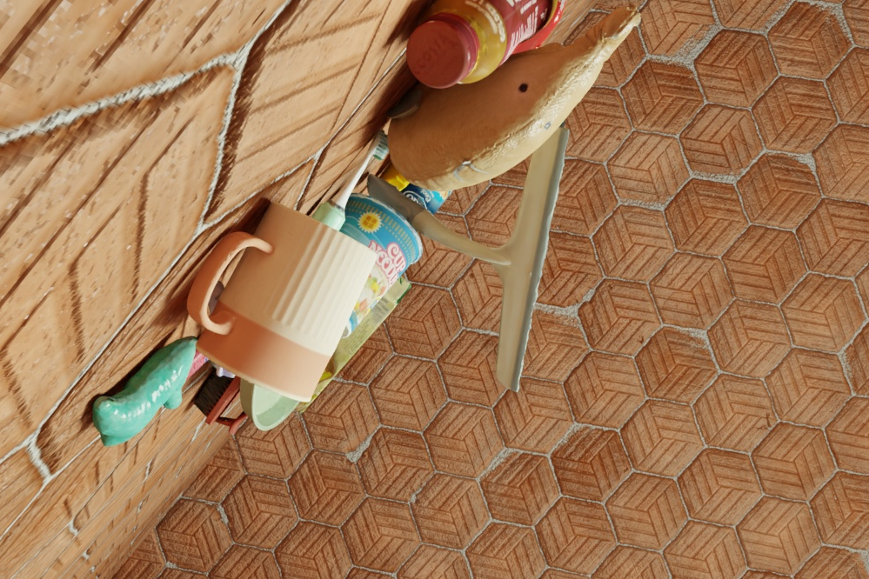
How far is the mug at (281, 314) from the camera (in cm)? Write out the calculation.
Endpoints: (311, 217), (233, 373)
True size ~ 11.1 cm
Apparent size = sqrt((311 - 233)**2 + (373 - 217)**2) = 174 px
Focal length ~ 800 px
Distance from the camera = focal length * true size / apparent size = 800 * 11.1 / 174 = 51.0 cm
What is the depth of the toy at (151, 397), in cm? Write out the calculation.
Endpoints: (92, 422), (196, 340)
True size ~ 9.1 cm
Apparent size = sqrt((196 - 92)**2 + (422 - 340)**2) = 132 px
Distance from the camera = focal length * true size / apparent size = 800 * 9.1 / 132 = 55.2 cm
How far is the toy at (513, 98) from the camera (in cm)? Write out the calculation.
Endpoints: (389, 126), (641, 19)
True size ~ 20.7 cm
Apparent size = sqrt((641 - 389)**2 + (126 - 19)**2) = 274 px
Distance from the camera = focal length * true size / apparent size = 800 * 20.7 / 274 = 60.4 cm
